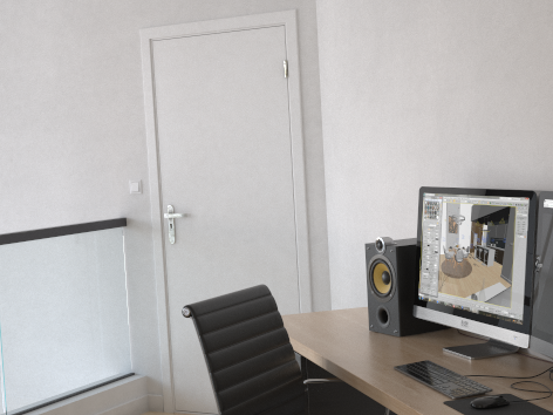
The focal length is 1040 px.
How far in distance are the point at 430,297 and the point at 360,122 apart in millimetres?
1314

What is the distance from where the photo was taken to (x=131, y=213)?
19.2 feet

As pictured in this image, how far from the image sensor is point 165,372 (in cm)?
580

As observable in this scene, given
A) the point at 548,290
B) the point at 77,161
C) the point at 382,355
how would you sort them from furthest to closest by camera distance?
the point at 77,161, the point at 382,355, the point at 548,290

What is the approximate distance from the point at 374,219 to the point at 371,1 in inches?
37.1

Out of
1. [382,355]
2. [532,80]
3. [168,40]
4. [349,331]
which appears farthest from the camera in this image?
[168,40]

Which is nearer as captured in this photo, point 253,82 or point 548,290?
point 548,290

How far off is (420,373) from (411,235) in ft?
3.87

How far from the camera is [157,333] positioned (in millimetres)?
5822

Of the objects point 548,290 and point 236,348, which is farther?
point 236,348

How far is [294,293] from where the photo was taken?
17.6 feet

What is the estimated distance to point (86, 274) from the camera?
559 cm

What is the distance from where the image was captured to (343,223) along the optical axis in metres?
4.99

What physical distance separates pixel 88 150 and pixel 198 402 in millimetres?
1562

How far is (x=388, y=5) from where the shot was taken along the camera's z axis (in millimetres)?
4259

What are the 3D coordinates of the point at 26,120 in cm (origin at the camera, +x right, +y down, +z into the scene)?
(-148, -52, 618)

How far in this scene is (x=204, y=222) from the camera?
5607 millimetres

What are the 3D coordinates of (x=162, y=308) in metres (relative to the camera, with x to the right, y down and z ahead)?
(-0.64, 0.56, 5.78)

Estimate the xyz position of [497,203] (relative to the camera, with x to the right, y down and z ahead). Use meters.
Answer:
(0.68, -0.01, 3.19)

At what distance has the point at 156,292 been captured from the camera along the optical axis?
5.81m

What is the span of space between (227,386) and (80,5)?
11.2 feet

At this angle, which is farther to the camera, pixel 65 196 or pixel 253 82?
pixel 65 196

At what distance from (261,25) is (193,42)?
0.43m
